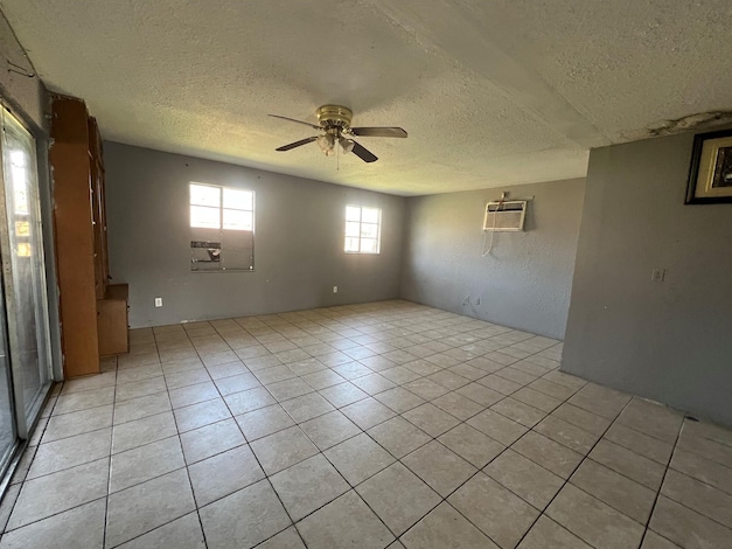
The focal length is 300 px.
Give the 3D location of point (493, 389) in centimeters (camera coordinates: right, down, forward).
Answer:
(114, 103, 267)

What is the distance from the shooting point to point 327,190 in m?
5.27

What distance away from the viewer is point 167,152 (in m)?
3.79

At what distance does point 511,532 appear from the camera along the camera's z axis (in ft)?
4.42

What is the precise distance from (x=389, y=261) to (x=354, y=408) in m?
4.39

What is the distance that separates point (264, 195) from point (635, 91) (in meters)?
4.23

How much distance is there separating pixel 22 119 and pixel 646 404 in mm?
5062

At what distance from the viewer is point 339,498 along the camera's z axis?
1.48 metres

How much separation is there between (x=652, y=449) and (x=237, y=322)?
4445 millimetres

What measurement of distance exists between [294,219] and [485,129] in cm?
328

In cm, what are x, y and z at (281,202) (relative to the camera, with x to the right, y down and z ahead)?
(-134, -114, 477)

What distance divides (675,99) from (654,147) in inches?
31.6

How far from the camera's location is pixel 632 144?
8.58ft

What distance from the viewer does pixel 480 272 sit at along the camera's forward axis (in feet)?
16.8

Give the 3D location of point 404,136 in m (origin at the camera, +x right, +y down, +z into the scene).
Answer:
(0.27, -0.97, 2.09)

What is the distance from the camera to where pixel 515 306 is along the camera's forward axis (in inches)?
185

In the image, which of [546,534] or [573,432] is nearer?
[546,534]

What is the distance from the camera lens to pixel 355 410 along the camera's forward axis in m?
2.24

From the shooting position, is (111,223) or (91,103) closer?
(91,103)

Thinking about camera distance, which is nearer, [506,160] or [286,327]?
[506,160]

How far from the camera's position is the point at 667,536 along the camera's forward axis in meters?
1.36

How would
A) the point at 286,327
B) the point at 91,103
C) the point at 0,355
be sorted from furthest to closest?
the point at 286,327, the point at 91,103, the point at 0,355

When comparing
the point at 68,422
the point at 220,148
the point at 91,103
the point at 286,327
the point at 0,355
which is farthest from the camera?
the point at 286,327
